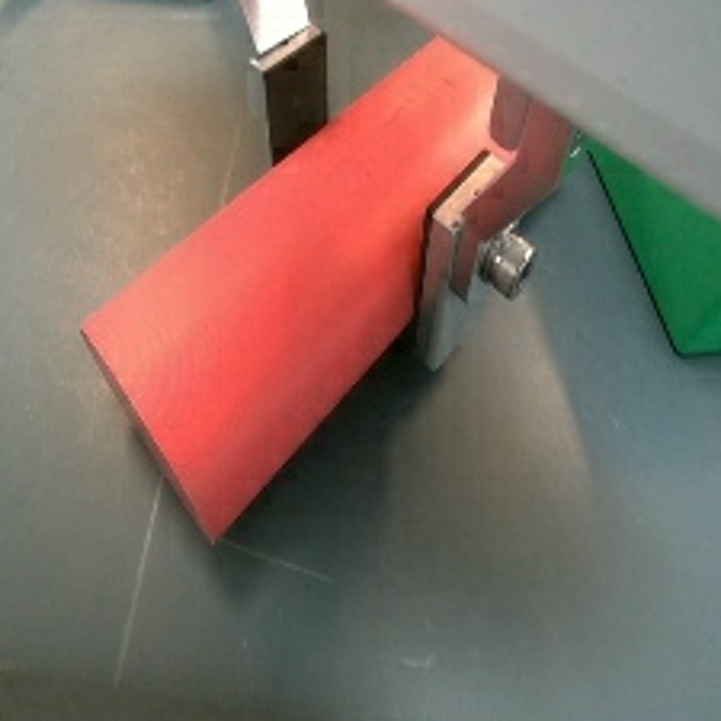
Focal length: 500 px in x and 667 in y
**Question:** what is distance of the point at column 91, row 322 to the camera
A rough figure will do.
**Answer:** Around 12 cm.

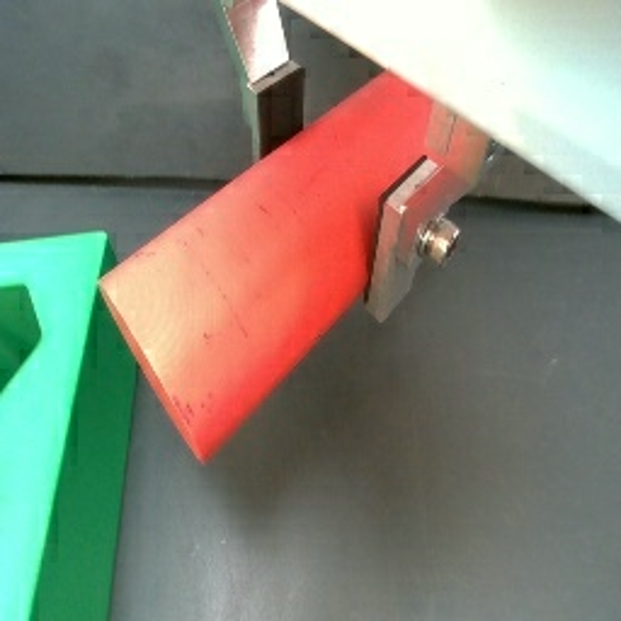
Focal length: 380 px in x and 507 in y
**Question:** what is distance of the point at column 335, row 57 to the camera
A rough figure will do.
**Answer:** Around 24 cm.

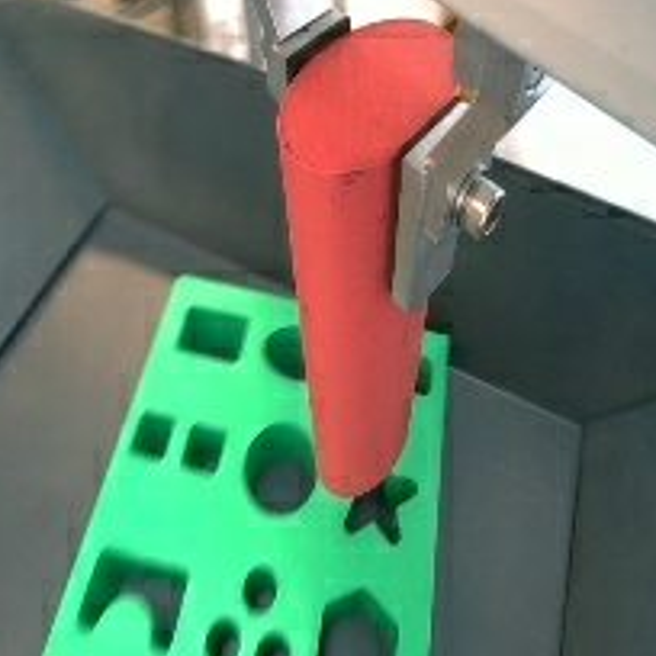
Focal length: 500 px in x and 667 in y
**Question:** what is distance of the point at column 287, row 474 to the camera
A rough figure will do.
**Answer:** Around 40 cm.

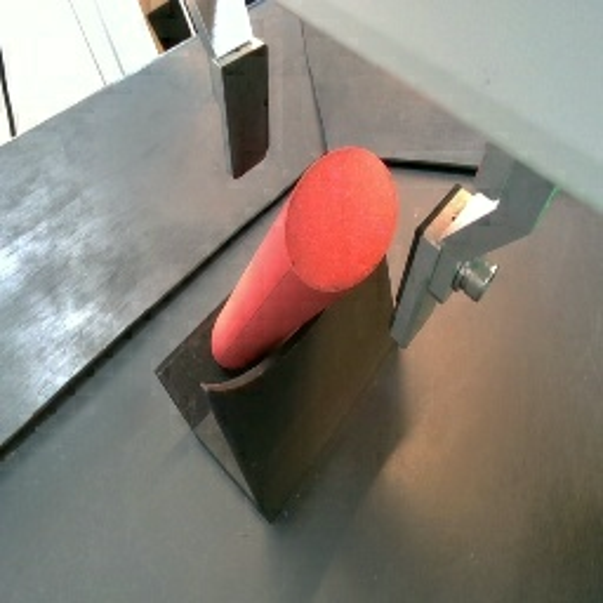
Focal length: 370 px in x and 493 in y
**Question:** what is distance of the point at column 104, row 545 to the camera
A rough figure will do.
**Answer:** Around 21 cm.

